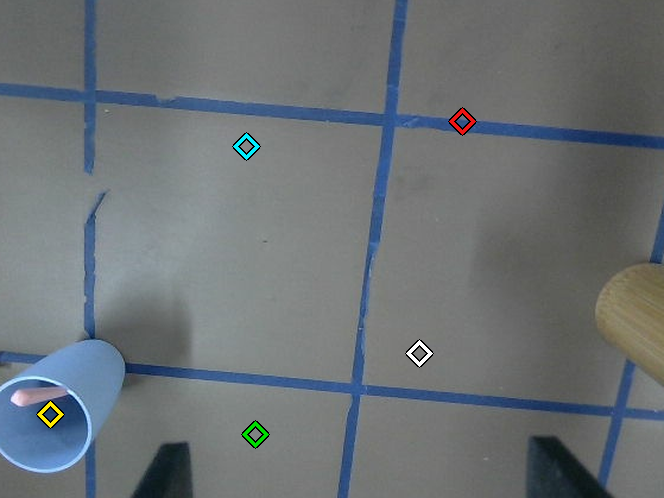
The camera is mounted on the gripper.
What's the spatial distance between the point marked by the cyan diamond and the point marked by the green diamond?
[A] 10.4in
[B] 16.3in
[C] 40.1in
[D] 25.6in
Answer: [A] 10.4in
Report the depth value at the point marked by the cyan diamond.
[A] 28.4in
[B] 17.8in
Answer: [B] 17.8in
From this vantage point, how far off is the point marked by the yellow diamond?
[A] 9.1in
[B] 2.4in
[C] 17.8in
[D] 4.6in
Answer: [C] 17.8in
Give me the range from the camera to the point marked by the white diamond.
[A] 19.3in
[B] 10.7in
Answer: [A] 19.3in
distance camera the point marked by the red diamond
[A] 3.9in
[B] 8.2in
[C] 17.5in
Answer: [C] 17.5in
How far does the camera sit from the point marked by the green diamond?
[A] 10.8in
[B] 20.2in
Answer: [B] 20.2in
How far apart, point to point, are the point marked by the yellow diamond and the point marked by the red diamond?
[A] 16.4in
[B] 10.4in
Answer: [A] 16.4in
